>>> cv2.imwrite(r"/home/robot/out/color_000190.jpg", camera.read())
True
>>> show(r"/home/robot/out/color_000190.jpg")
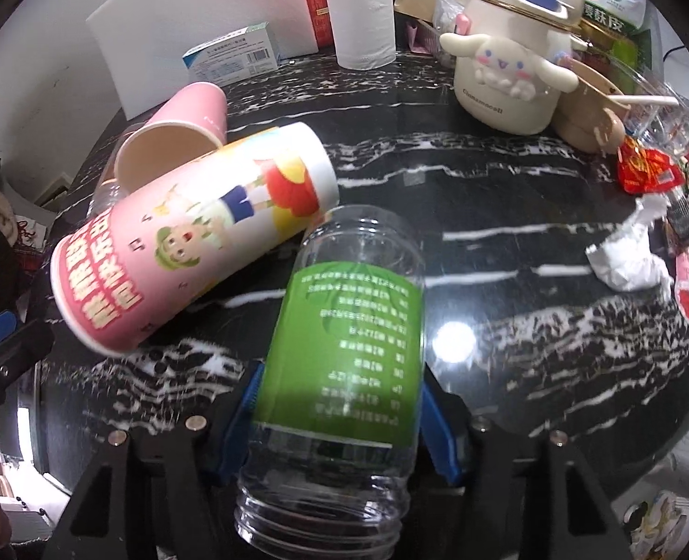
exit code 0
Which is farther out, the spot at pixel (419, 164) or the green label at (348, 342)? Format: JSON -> {"answer": "spot at pixel (419, 164)"}
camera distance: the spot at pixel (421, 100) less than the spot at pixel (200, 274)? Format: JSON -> {"answer": false}
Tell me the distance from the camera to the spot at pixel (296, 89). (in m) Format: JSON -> {"answer_m": 0.268}
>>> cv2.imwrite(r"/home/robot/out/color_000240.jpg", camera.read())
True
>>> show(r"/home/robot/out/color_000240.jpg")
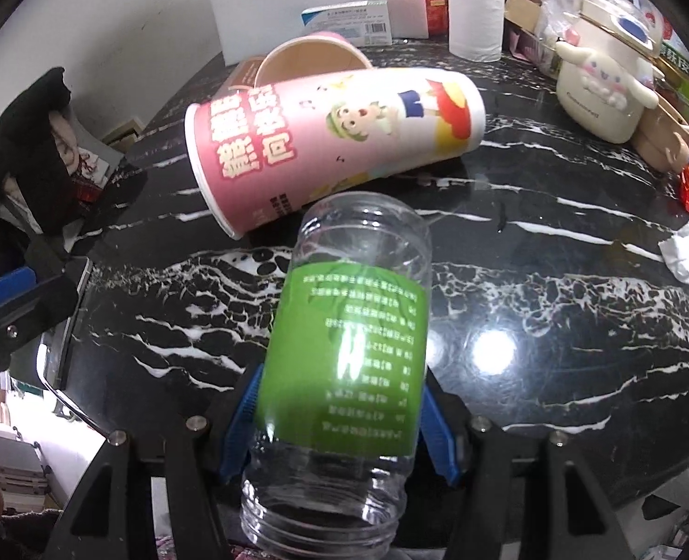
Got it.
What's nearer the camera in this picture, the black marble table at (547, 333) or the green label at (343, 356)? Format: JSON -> {"answer": "green label"}
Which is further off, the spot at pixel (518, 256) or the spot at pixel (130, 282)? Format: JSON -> {"answer": "spot at pixel (130, 282)"}
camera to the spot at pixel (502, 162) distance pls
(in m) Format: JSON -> {"answer_m": 0.174}
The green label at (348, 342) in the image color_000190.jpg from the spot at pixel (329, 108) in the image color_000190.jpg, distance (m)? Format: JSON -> {"answer_m": 0.245}
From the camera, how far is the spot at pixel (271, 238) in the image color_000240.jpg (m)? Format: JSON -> {"answer_m": 0.176}
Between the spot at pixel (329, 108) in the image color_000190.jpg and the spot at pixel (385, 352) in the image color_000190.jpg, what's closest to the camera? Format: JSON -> {"answer": "spot at pixel (385, 352) in the image color_000190.jpg"}
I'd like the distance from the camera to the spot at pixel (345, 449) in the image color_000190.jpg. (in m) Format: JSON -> {"answer_m": 0.068}
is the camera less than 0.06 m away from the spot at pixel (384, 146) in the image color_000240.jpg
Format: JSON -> {"answer": false}
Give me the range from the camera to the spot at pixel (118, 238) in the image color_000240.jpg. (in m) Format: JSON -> {"answer_m": 0.221}
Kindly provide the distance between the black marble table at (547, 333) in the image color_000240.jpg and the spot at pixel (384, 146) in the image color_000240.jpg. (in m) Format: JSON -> {"answer_m": 0.129}
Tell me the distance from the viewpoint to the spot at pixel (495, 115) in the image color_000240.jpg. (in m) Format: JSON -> {"answer_m": 0.201}
